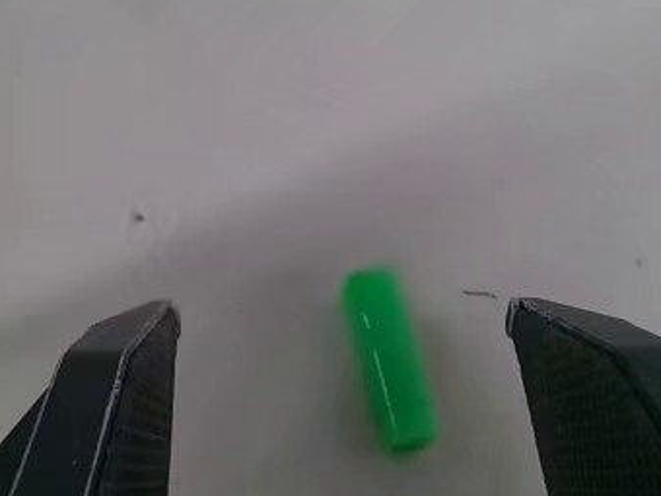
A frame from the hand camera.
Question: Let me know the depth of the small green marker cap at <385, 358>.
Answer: About 0.126 m from the camera.

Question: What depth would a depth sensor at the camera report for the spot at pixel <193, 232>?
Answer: It's about 0.149 m away.

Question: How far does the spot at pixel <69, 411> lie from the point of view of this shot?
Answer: It's about 0.067 m away.

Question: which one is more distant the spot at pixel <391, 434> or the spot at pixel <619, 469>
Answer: The farther one is the spot at pixel <391, 434>.

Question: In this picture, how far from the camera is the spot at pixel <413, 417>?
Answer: 0.119 m or so.

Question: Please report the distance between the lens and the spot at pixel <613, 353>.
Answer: 0.078 m.

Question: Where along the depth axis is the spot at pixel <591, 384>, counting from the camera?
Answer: Estimated at 0.080 m.

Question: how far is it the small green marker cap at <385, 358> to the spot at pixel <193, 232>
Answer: They're about 0.047 m apart.

